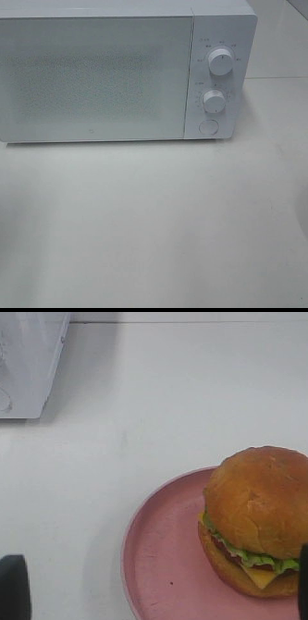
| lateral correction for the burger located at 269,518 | right: 79 millimetres |
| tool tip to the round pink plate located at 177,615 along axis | 209 millimetres |
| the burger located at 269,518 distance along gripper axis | 200 millimetres |
